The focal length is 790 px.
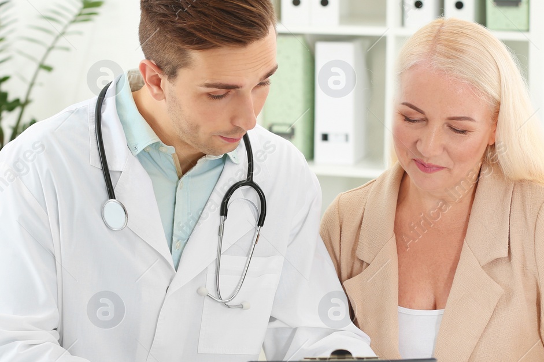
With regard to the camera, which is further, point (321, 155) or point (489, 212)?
point (321, 155)

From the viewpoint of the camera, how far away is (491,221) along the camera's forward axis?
66.5 inches

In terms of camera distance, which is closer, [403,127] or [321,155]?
[403,127]

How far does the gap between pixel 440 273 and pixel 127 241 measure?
676 mm

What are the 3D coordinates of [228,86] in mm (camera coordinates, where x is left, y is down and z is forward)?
(83, -179, 1486)

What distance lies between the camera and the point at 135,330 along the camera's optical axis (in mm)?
1549

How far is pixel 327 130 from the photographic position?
2.74m

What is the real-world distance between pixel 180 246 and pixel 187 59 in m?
0.38

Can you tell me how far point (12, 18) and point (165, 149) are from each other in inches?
74.1

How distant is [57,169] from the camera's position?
60.2 inches

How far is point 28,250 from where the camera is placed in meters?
1.45

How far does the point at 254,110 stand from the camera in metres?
1.54

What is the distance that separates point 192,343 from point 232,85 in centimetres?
53

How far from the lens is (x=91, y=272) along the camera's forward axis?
152 cm

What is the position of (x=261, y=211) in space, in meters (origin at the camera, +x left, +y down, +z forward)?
(0.02, 0.06, 1.63)

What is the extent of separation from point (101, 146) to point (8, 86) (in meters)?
1.84

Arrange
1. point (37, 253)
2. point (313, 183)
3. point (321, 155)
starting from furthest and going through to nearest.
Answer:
point (321, 155), point (313, 183), point (37, 253)

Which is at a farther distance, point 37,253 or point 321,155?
point 321,155

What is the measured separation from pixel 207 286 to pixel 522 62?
153 cm

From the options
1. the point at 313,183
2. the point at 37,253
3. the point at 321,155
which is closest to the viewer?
the point at 37,253

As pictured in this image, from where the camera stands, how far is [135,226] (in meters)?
1.54

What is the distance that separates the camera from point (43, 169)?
1.52 m

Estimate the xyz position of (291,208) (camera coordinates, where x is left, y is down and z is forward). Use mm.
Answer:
(-40, 59, 1693)
